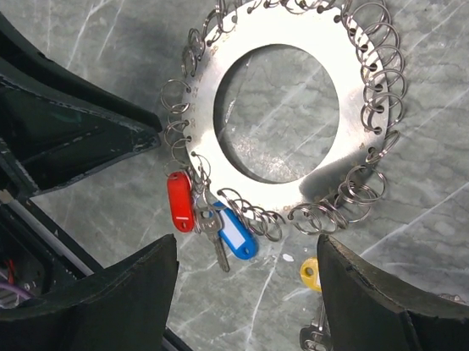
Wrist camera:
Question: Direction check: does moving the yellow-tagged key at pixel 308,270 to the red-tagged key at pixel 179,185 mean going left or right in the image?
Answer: Left.

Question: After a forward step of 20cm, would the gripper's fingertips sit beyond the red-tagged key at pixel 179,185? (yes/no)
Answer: Yes.

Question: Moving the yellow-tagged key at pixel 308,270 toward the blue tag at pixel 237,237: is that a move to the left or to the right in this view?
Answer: Left.

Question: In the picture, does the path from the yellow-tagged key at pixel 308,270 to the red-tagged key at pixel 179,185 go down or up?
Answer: Up.

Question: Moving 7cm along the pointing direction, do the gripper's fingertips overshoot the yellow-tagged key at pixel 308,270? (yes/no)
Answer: Yes.

